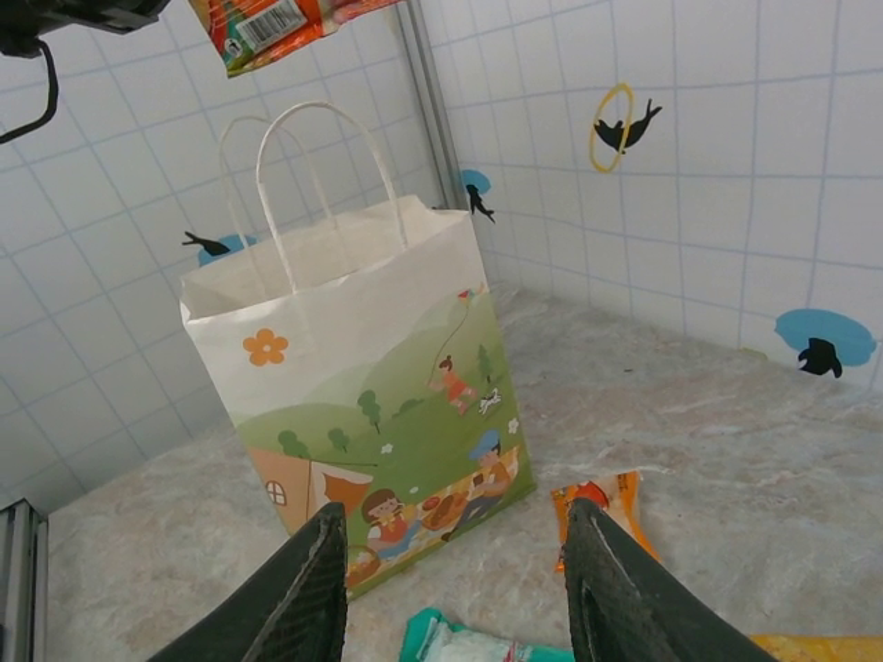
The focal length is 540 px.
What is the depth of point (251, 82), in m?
0.711
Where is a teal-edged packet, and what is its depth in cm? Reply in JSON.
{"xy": [428, 628], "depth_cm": 37.5}
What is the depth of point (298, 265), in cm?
45.8
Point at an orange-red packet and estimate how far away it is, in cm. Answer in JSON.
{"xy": [614, 493], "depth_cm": 43.5}
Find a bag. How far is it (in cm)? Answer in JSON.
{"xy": [348, 338], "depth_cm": 34.2}
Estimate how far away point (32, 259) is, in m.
0.625
